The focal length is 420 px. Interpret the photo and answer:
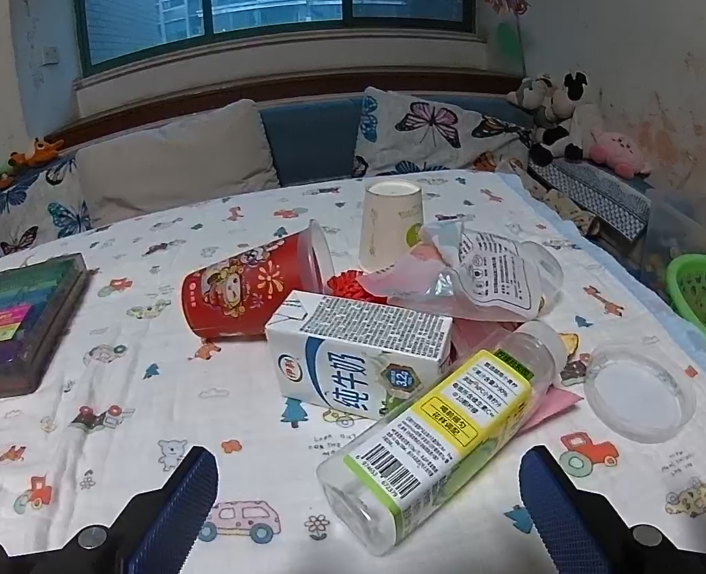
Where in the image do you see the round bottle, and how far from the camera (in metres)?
[434,440], 0.180 metres

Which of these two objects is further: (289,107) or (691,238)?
(289,107)

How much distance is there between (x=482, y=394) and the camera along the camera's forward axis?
0.645 ft

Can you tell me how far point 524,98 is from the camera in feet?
4.468

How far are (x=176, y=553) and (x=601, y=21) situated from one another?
1.723 m

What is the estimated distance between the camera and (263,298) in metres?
0.299

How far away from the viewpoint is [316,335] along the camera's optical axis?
9.44 inches

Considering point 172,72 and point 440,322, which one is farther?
point 172,72

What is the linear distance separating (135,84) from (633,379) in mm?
2127

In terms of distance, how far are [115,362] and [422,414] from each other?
27.9 centimetres

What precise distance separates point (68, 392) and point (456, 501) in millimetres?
317

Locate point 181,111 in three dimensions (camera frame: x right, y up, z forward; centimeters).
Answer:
(-64.8, 68.2, 142.4)

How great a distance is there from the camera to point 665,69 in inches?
35.80

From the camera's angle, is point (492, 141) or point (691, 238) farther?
point (492, 141)

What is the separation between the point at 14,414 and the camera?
0.273 metres

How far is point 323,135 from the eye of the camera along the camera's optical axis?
4.297 ft

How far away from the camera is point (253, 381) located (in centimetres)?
29.8

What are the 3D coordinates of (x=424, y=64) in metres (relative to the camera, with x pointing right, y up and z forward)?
(0.346, 1.133, 1.904)
